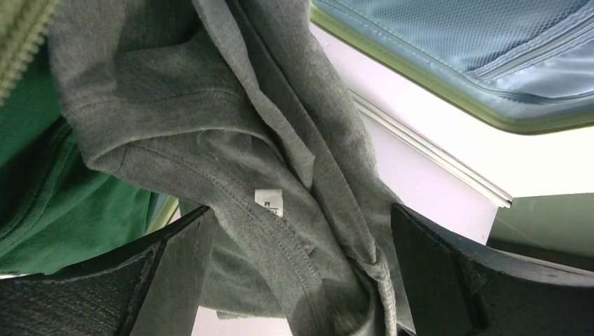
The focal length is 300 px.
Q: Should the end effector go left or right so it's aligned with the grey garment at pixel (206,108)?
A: left
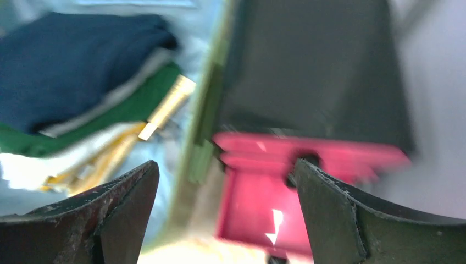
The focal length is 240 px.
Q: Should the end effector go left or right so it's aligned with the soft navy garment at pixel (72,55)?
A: left
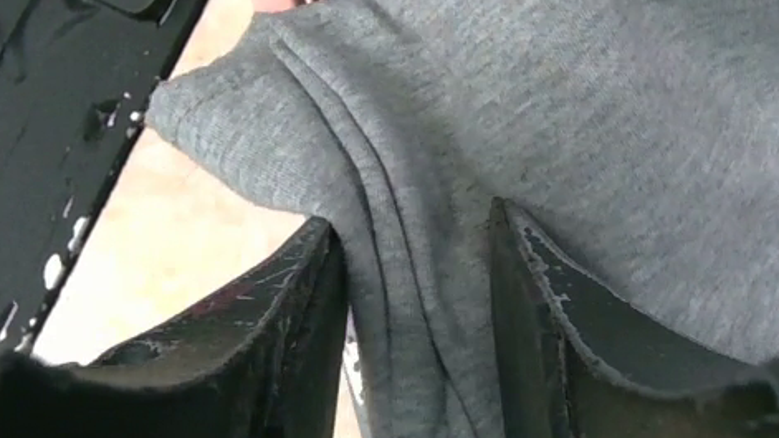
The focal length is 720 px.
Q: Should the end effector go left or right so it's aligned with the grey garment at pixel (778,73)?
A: right
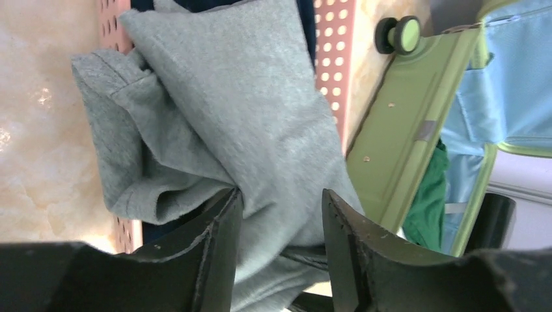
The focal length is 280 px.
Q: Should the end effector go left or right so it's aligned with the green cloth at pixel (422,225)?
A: right
